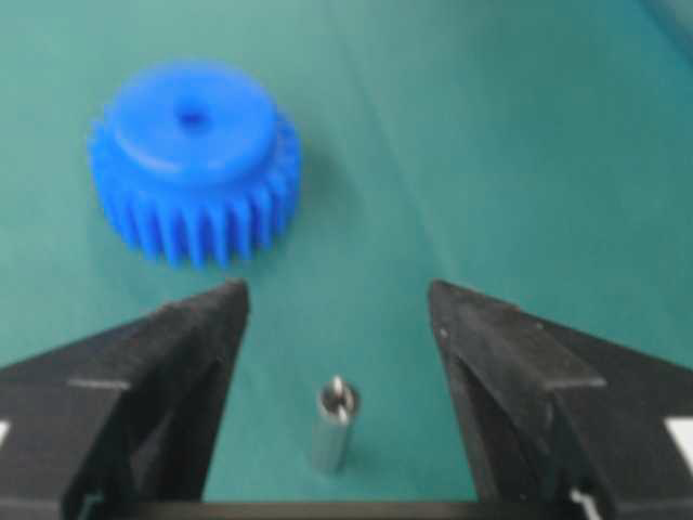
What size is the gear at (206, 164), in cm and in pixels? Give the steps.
Physical span: about 7.7 cm
Opposite edges: (92, 164), (299, 164)
Apparent span = 299 - 92 = 207 px
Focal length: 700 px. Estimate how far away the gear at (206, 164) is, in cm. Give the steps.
Depth = focal length * physical span / apparent span = 700 * 7.7 / 207 = 26.0 cm
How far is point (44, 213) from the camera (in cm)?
28.1
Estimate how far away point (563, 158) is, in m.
0.329
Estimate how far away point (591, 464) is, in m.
0.076
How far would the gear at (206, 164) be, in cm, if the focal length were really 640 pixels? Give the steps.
Depth = focal length * physical span / apparent span = 640 * 7.7 / 207 = 23.8 cm
